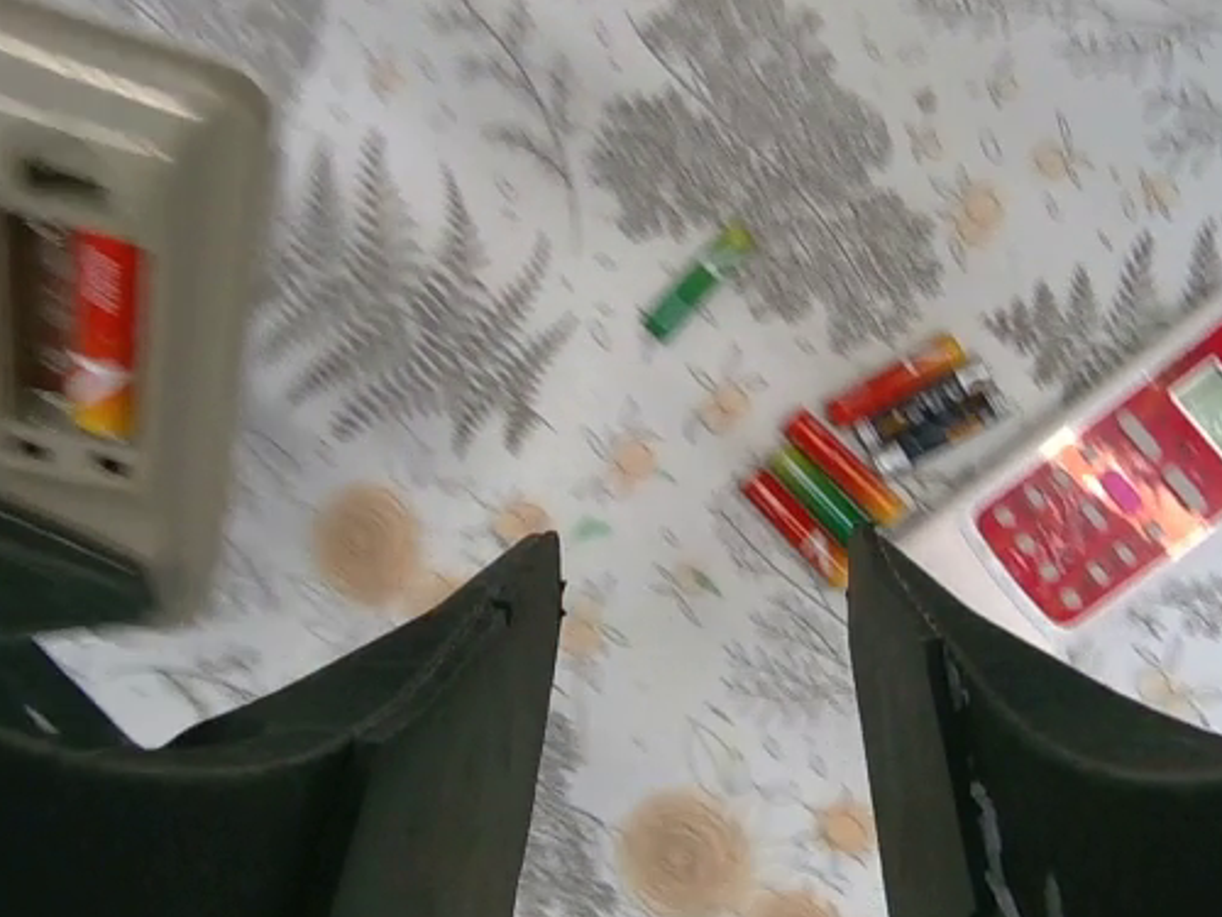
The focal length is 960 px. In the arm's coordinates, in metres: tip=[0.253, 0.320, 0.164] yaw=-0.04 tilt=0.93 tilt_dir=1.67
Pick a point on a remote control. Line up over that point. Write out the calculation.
Remote control: at (86, 277)
Going straight down, the gripper lands at: (798, 514)
Gap right in the picture ≈ -0.096 m
Gap up in the picture ≈ 0.042 m
Picture right, in the arm's axes = (cos(yaw), sin(yaw)) = (cos(-0.04), sin(-0.04)) = (0.999, -0.040)
Picture up, in the arm's axes = (-sin(yaw), cos(yaw)) = (0.040, 0.999)
Move = gap right × picture right + gap up × picture up = -0.096 × (0.999, -0.040) + 0.042 × (0.040, 0.999) = (-0.094, 0.046) m
Goal = tip + move = (0.253, 0.320) + (-0.094, 0.046) = (0.159, 0.366) m
Distance to move = √((-0.094)² + 0.046²) = 0.105 m
Lined up before the move (within 0.02 m)? 0.105 ≥ 0.02, so no
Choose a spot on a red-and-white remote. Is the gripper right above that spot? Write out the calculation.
Red-and-white remote: at (1152, 470)
Going straight down, the gripper lands at: (798, 514)
Gap right in the picture ≈ 0.099 m
Gap up in the picture ≈ 0.013 m
Picture right, in the arm's axes = (cos(yaw), sin(yaw)) = (cos(-0.04), sin(-0.04)) = (0.999, -0.040)
Picture up, in the arm's axes = (-sin(yaw), cos(yaw)) = (0.040, 0.999)
Move = gap right × picture right + gap up × picture up = 0.099 × (0.999, -0.040) + 0.013 × (0.040, 0.999) = (0.099, 0.009) m
Goal = tip + move = (0.253, 0.320) + (0.099, 0.009) = (0.352, 0.329) m
Distance to move = √(0.099² + 0.009²) = 0.099 m
Lined up (within 0.02 m)? 0.099 ≥ 0.02, so no
